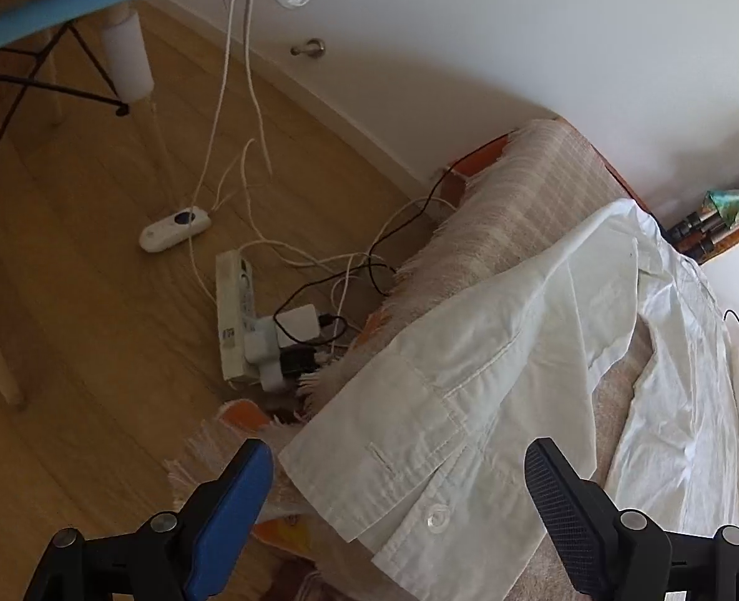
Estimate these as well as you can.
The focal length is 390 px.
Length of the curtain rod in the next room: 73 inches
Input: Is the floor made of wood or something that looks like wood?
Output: Yes, it looks like wood
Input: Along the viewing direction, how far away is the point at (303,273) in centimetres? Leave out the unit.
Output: 57.2
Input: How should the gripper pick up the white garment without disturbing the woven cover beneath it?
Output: Pinch only the garment's fabric and lift gently
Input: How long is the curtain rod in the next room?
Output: 73 inches
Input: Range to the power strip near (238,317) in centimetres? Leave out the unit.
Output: 44.0
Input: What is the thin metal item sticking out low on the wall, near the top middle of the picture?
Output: A door stop or small peg
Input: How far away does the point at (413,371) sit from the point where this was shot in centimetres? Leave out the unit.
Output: 13.9
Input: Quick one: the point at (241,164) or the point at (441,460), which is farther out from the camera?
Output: point at (241,164)
